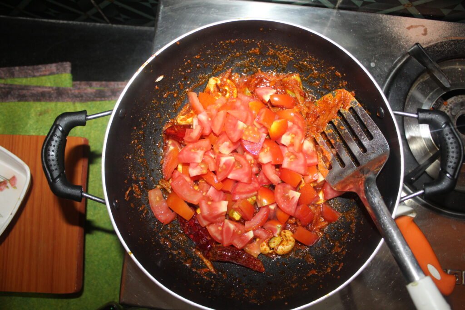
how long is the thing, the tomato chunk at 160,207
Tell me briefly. 0.039 metres, roughly.
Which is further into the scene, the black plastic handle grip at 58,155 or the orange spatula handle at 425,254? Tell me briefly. The more distant is the orange spatula handle.
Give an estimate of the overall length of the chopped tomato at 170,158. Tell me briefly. It's about 0.042 metres long.
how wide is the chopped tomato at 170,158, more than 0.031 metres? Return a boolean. false
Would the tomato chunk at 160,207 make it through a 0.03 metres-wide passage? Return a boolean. true
